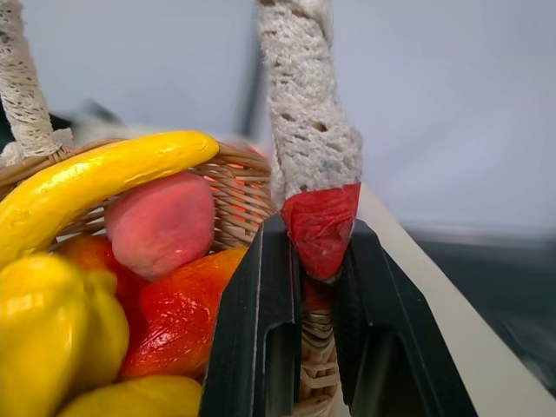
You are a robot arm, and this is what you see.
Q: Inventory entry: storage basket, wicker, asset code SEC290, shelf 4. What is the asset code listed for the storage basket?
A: SEC290
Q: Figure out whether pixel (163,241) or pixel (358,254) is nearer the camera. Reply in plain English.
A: It's pixel (358,254).
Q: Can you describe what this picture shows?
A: A dark gripper is at the handle of a wicker basket filled with colorful fruit, against a blurry pale background.
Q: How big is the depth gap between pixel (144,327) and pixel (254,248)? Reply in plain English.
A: The gap is 87 mm.
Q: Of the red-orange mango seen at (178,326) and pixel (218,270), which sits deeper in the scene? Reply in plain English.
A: Pixel (218,270) is more distant.
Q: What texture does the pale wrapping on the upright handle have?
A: It has a rough, knitted or lace-like texture with small holes.
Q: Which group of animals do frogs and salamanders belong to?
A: Frogs and salamanders are amphibians.
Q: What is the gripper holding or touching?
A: The basket's handle
